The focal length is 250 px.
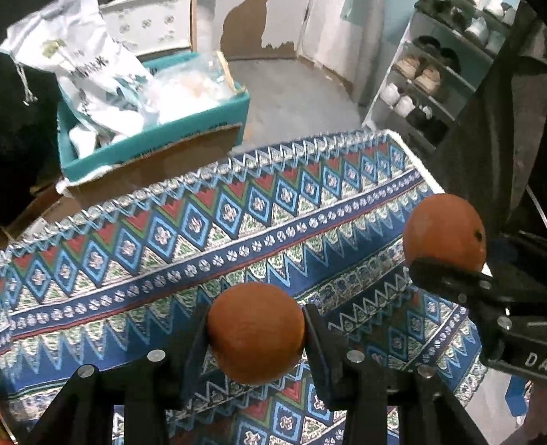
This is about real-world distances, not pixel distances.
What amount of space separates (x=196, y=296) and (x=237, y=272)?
4.5 centimetres

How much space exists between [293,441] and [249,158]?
291mm

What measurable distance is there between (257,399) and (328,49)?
1.785m

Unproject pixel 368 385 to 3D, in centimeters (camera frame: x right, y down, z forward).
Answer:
(3.0, 4.8, 5.8)

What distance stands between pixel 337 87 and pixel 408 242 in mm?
1535

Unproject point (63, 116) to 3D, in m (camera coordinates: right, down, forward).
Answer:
(-0.389, -0.217, 0.305)

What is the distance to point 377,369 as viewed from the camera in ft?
0.213

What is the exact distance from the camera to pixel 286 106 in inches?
42.27

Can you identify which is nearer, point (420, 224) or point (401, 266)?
point (420, 224)

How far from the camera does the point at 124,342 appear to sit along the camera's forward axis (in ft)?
0.534

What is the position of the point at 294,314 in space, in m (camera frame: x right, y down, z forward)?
(0.009, 0.038, 0.097)

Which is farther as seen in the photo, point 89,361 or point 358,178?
point 358,178

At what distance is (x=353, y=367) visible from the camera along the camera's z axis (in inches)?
2.66

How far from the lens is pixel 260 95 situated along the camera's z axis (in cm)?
109.7

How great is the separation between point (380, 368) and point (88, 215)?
266mm

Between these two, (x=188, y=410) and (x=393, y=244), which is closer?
(x=188, y=410)

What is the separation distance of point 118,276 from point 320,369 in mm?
198

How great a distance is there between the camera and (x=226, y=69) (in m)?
0.344

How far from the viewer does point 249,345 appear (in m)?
0.083

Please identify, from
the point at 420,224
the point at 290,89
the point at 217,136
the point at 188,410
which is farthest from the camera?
the point at 290,89

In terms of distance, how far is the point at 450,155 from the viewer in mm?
612

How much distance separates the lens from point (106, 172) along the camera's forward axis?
1.026ft

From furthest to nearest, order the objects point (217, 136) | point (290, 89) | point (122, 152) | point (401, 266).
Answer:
point (290, 89) → point (217, 136) → point (122, 152) → point (401, 266)
